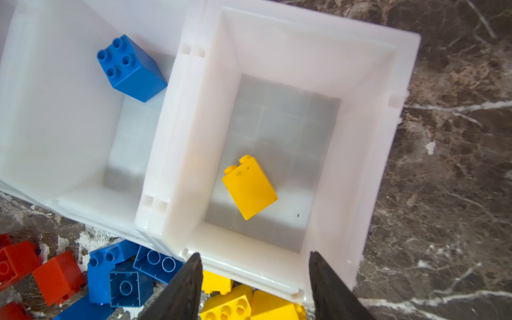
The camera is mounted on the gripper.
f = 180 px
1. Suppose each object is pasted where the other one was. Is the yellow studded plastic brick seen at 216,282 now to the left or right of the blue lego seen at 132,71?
Left
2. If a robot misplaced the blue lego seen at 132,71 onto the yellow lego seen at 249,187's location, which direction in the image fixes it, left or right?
Left
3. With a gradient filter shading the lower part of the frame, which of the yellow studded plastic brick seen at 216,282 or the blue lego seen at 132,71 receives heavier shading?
The yellow studded plastic brick
